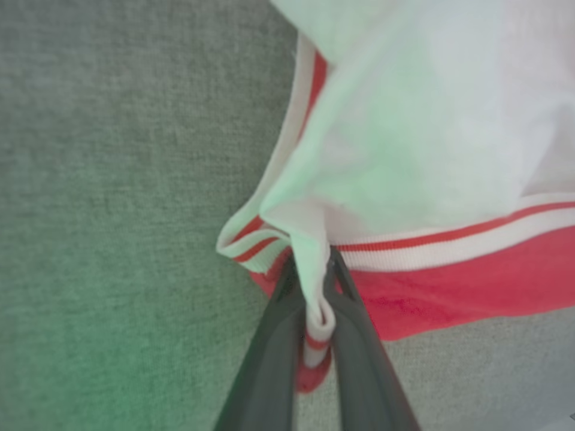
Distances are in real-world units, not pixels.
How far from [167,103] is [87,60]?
0.060 ft

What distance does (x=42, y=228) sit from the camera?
7.4 cm

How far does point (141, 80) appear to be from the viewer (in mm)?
73

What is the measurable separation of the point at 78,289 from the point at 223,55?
71 millimetres

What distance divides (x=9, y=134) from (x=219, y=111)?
0.046 meters

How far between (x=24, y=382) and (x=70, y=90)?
7.5cm

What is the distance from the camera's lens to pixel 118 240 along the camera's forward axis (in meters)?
0.080

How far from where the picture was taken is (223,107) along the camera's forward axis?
79mm

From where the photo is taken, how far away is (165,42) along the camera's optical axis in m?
0.072

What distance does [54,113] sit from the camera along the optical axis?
0.228 ft

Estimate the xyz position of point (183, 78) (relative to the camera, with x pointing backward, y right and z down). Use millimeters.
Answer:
(-75, -26, -34)

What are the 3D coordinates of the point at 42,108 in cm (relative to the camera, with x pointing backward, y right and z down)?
(-6.9, -5.5, -2.4)

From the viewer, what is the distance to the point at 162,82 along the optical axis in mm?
74

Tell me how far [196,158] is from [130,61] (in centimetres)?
2.7

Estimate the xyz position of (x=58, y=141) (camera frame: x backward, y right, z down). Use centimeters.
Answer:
(-7.1, -5.3, -1.7)

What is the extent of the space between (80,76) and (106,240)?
0.040m

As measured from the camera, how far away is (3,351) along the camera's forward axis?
0.077 metres

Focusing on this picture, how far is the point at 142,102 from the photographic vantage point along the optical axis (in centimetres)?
7.4
